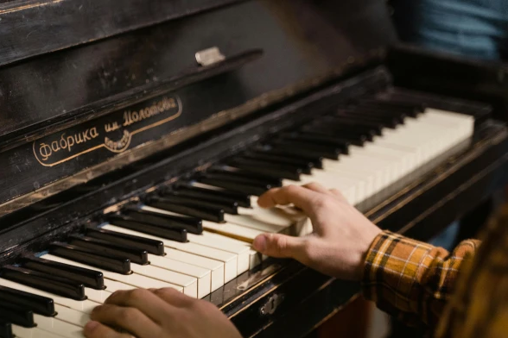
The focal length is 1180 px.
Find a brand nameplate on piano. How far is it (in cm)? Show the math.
Pixel: (107, 132)
Edge pixels: (36, 156), (181, 106)
Span in the image = √((181 − 36)² + (156 − 106)²) = 153 px
Actual span ≈ 16.4 cm
Depth = focal length × actual span / span in the image = 1180 × 16.4 / 153 = 126.5 cm
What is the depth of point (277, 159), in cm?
140.7
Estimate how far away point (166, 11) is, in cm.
132.4
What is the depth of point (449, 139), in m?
1.527
